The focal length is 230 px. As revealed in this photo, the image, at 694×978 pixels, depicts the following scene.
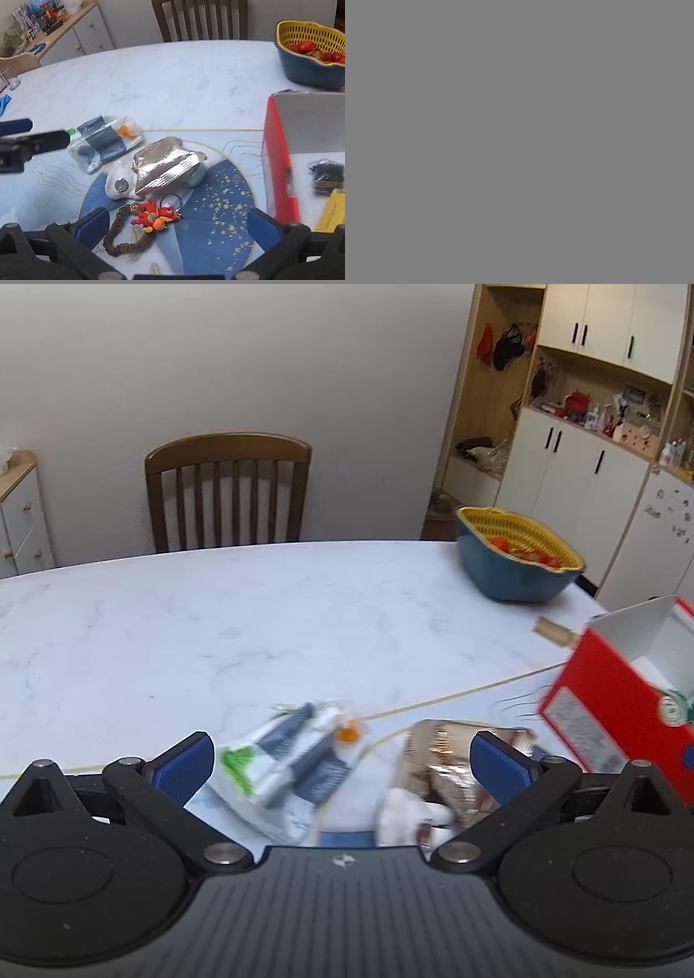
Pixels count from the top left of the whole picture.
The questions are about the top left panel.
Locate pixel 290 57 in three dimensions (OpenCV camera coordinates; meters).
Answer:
(0.201, -0.146, 0.346)

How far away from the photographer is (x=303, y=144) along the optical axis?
0.947 ft

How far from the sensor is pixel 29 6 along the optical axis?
95.7cm

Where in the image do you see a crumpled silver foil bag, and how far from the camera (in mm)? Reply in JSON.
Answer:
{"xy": [166, 167], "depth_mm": 281}

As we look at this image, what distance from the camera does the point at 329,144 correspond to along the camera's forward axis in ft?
0.921

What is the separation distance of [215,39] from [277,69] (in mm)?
817

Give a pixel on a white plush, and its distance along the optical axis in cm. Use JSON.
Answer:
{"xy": [119, 181], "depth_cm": 30.4}

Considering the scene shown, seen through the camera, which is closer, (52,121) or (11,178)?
(11,178)

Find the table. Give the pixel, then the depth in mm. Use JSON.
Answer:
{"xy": [185, 81], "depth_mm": 461}

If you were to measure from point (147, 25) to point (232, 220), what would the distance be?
1220 millimetres

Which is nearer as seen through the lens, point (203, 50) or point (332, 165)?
point (332, 165)

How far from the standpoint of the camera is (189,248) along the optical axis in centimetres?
25.7

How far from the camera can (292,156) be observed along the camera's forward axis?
302 mm

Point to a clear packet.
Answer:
[105, 140]

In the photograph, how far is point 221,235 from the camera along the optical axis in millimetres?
259

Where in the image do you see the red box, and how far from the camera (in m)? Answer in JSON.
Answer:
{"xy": [278, 162], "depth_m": 0.208}

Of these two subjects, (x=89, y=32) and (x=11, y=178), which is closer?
(x=11, y=178)

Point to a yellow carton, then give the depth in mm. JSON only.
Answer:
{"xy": [336, 209], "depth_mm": 208}

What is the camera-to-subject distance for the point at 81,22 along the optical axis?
97.5cm

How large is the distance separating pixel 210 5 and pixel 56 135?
1.100 meters

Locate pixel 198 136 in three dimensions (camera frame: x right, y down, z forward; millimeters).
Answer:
(40, -7, 366)

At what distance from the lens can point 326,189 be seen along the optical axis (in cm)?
24.3

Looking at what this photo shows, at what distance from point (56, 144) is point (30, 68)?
73.8 centimetres
